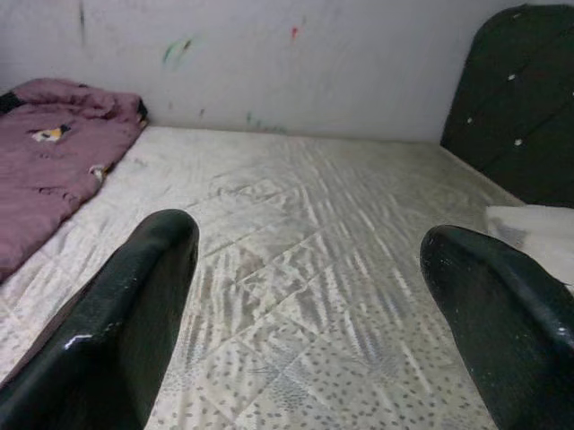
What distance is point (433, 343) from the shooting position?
609 mm

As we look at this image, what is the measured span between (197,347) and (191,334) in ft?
0.089

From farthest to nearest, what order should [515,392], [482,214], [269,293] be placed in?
[482,214]
[269,293]
[515,392]

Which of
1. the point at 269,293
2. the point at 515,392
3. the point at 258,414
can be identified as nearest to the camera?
the point at 515,392

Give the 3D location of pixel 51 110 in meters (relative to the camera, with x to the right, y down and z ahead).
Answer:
(-0.818, -0.357, 1.253)

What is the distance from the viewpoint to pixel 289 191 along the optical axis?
1.041m

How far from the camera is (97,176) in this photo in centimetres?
95.5

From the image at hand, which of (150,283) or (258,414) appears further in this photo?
(258,414)

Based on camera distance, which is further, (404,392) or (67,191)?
(67,191)

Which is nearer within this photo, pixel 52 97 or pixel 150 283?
pixel 150 283

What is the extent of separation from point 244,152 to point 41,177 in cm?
59.5

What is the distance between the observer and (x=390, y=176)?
123.0 centimetres

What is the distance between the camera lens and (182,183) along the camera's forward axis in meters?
1.013

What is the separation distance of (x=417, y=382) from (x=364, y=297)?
0.600ft

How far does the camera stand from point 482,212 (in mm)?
1073

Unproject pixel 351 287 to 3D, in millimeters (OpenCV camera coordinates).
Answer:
(121, 143, 712)

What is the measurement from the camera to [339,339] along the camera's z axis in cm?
59.4

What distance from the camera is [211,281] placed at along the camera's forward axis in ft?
2.238

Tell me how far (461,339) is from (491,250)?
0.023m

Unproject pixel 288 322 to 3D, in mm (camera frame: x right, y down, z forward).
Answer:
(-1, 183, 616)

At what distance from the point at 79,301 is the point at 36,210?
2.894 feet

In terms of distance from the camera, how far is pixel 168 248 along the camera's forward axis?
0.080m

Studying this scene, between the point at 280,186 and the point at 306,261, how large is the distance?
351mm
